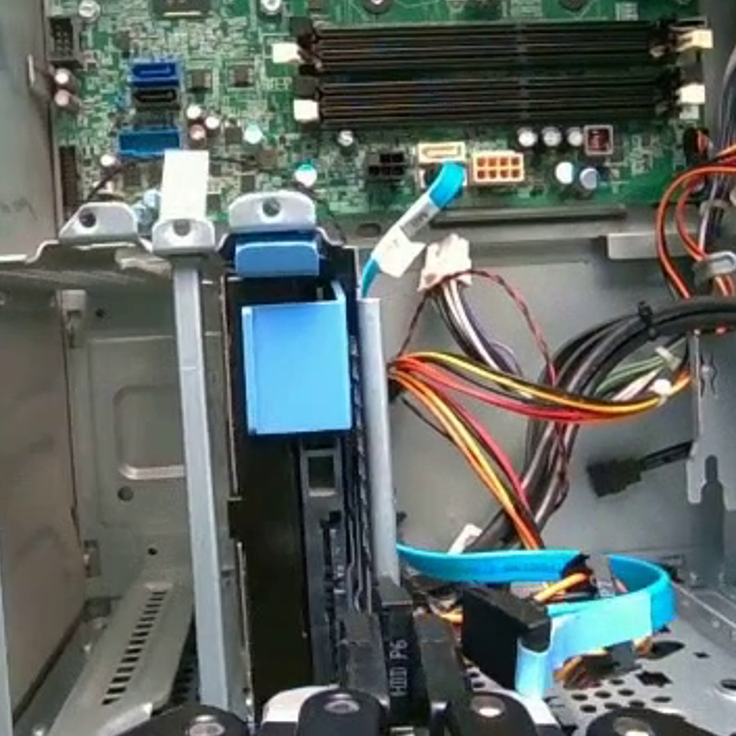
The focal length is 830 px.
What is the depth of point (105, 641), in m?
0.25
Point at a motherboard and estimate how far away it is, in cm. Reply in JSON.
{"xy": [334, 7], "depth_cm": 30.3}
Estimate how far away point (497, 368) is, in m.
0.28
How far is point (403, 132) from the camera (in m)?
0.30
